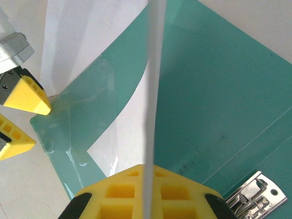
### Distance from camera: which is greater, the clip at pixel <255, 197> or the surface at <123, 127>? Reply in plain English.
Comparing how far the clip at pixel <255, 197> and the surface at <123, 127> are from the camera, the farther is the surface at <123, 127>.

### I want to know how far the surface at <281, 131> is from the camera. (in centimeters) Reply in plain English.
The surface at <281, 131> is at a depth of 18.1 centimeters.

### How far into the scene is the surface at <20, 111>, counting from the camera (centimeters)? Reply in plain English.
Relative to the camera, the surface at <20, 111> sits at a depth of 31.6 centimeters.

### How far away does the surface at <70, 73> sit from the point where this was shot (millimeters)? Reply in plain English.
The camera is separated from the surface at <70, 73> by 298 millimeters.

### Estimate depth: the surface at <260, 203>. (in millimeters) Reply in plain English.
The surface at <260, 203> appears at a camera distance of 171 millimeters.

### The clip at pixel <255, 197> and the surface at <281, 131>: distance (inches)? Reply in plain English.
Going straight from the clip at pixel <255, 197> to the surface at <281, 131> covers 2.8 inches.

